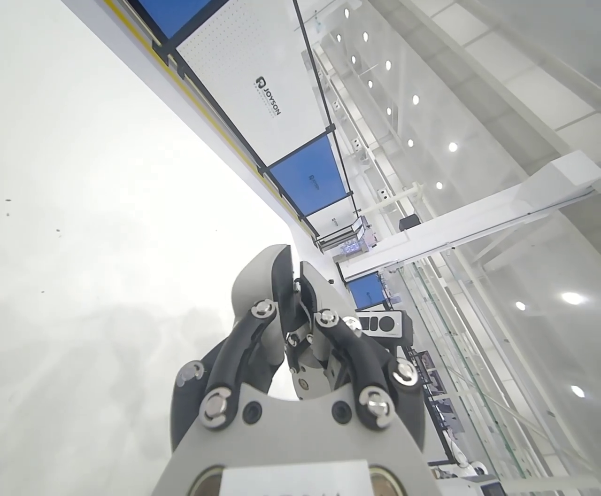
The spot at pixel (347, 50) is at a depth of 4.939 meters.
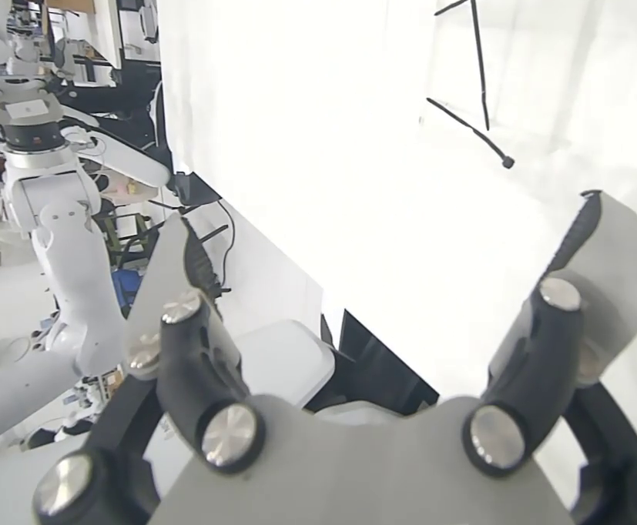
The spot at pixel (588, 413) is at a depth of 0.078 meters.
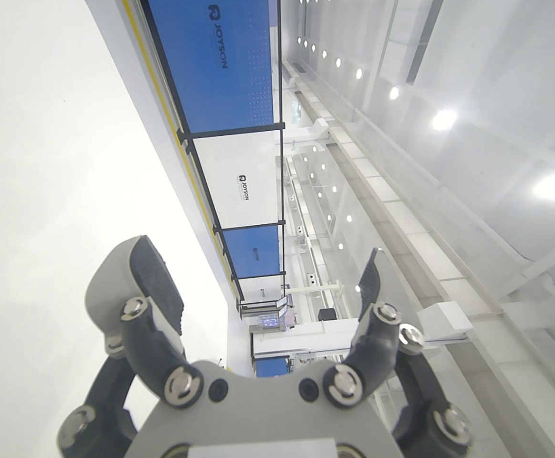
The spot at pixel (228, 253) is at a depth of 3.238 meters.
